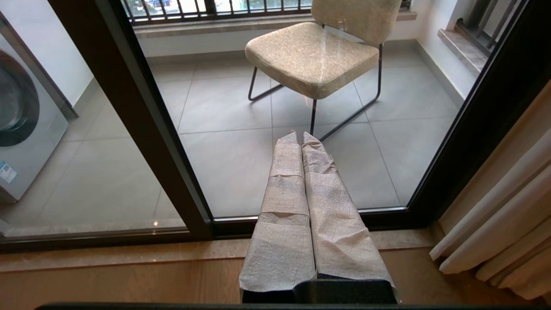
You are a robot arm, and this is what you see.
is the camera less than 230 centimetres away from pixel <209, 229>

Yes.

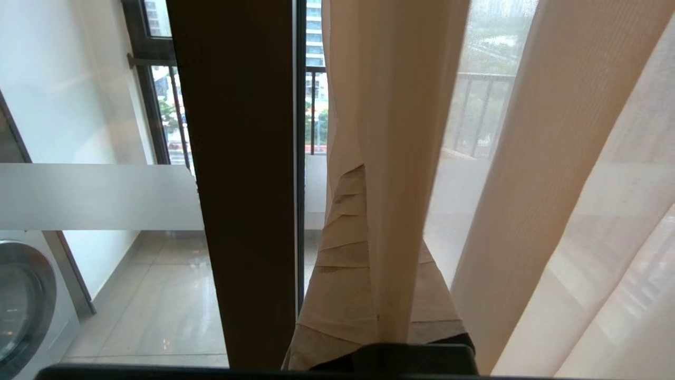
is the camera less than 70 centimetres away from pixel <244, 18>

Yes.

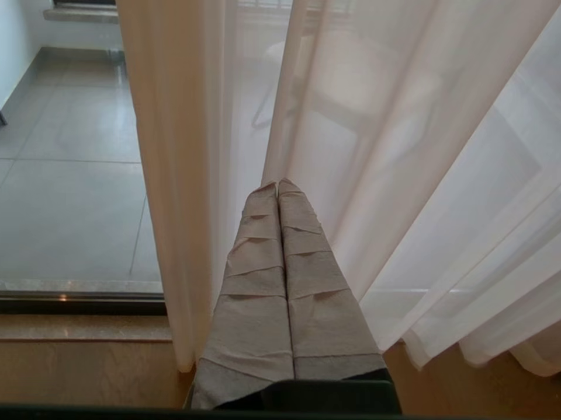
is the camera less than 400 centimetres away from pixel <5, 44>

Yes.

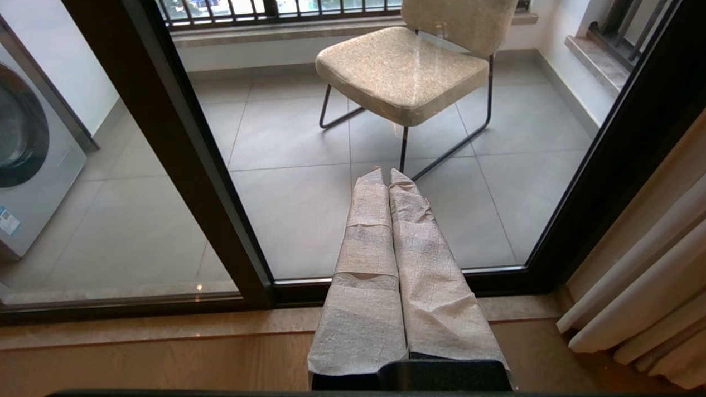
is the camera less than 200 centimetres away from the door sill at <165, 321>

Yes.

